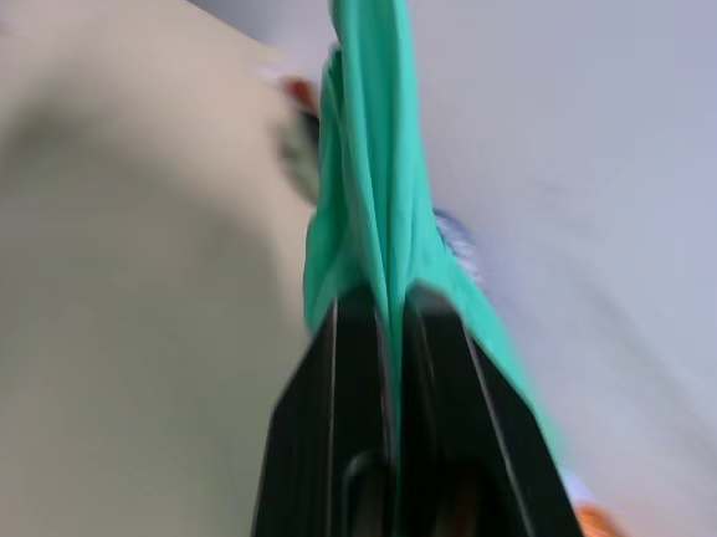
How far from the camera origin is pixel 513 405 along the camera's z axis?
66mm

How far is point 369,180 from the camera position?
0.310 ft

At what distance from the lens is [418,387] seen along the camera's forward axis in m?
0.067

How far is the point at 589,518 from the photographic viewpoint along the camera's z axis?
1.773 ft

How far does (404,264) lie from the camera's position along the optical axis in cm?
8.8

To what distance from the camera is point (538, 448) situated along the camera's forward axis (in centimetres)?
6.3
